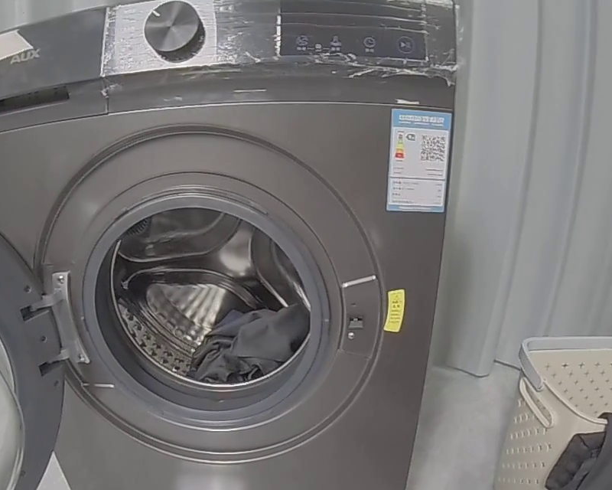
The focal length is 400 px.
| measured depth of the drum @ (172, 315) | 81.0 cm |
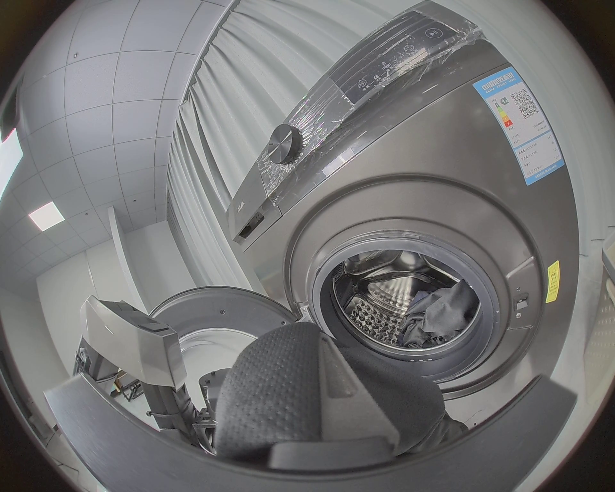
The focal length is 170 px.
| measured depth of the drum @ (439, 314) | 27.7 cm |
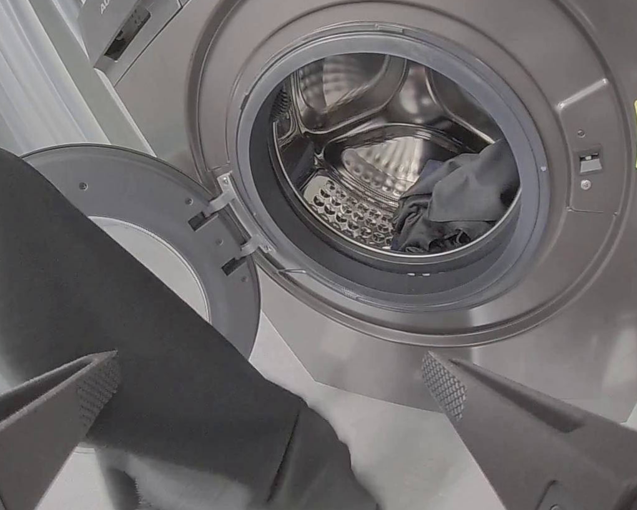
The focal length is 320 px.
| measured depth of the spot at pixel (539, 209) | 25.1 cm |
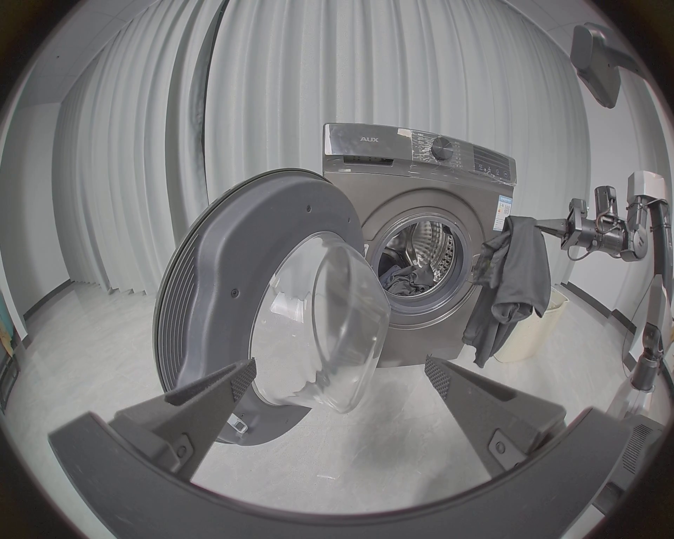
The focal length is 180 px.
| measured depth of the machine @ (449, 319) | 59.8 cm |
